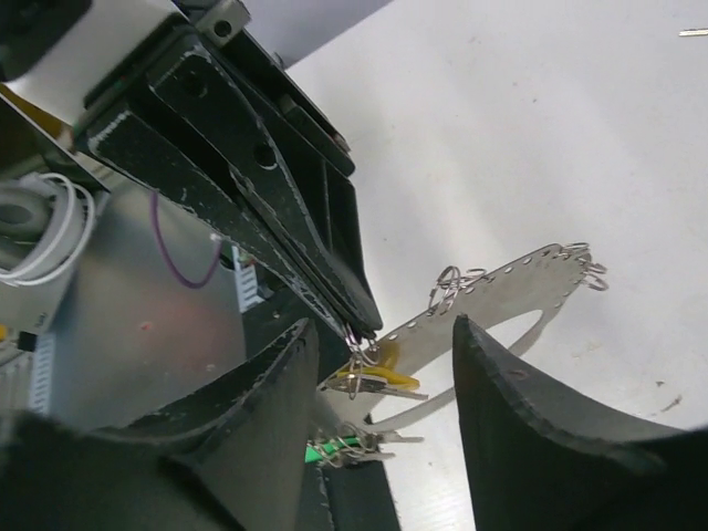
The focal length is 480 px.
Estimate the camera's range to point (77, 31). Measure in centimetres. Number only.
15.7
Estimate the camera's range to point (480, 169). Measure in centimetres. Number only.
48.6
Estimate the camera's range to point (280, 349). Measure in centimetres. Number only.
11.4
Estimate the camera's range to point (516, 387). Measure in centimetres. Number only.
8.7
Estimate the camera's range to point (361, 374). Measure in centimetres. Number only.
19.8
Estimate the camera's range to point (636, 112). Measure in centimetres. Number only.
42.7
